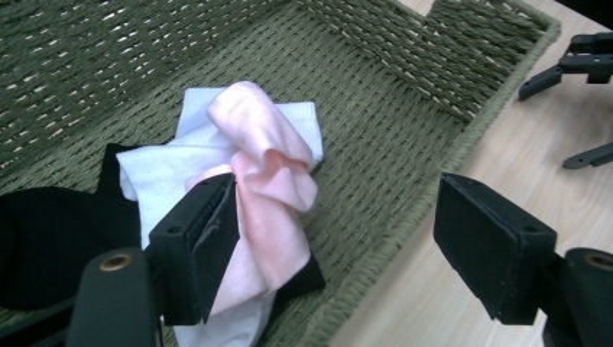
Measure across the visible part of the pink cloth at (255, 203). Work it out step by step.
Physical size ~ 13.7 cm
Endpoints: (232, 85), (272, 289)
Apparent size = sqrt((272 - 232)**2 + (289 - 85)**2) = 208 px
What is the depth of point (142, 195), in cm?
21.5
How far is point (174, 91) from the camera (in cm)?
29.0
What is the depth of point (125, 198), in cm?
22.7
